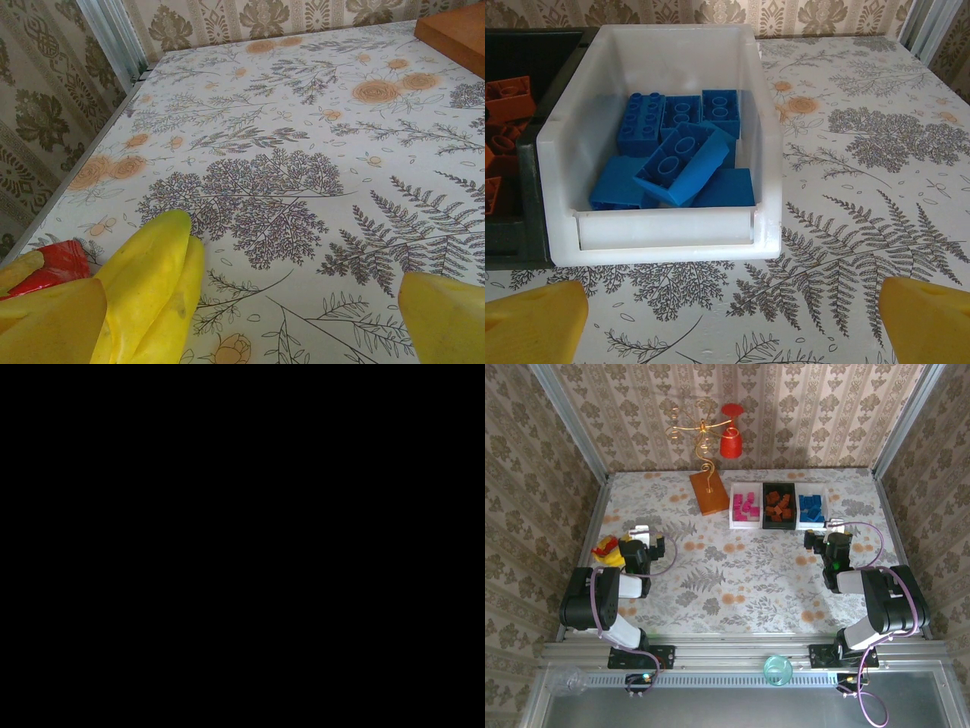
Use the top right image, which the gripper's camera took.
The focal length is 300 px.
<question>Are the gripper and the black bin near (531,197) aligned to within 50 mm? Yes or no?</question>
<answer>no</answer>
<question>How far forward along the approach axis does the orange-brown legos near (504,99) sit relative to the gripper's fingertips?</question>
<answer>Around 16.1 cm to go.</answer>
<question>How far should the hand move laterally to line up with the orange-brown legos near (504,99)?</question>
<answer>That's 17.2 cm left.</answer>
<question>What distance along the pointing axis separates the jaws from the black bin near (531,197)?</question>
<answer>Approximately 6.1 cm.</answer>
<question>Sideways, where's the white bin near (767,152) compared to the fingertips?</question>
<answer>1.9 cm right, approximately.</answer>
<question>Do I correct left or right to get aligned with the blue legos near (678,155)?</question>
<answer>Pretty sure it's left.</answer>
